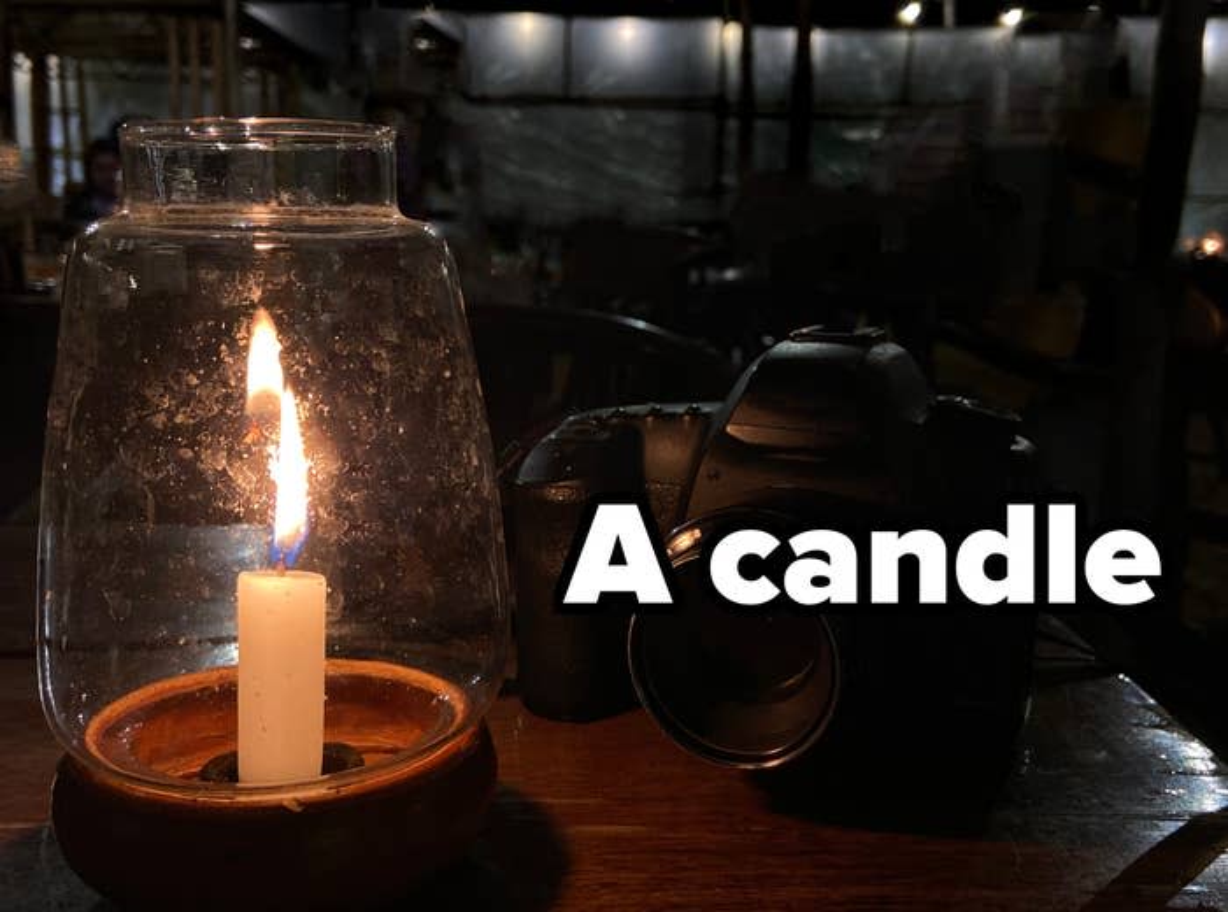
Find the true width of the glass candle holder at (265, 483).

The glass candle holder at (265, 483): about 11.7 centimeters.

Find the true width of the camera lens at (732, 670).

The camera lens at (732, 670): about 6.4 centimeters.

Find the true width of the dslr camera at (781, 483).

The dslr camera at (781, 483): about 15.4 centimeters.

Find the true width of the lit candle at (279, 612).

The lit candle at (279, 612): about 1.9 centimeters.

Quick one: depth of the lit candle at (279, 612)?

The camera is 43.6 centimeters from the lit candle at (279, 612).

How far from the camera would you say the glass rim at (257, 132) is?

45.8 centimeters.

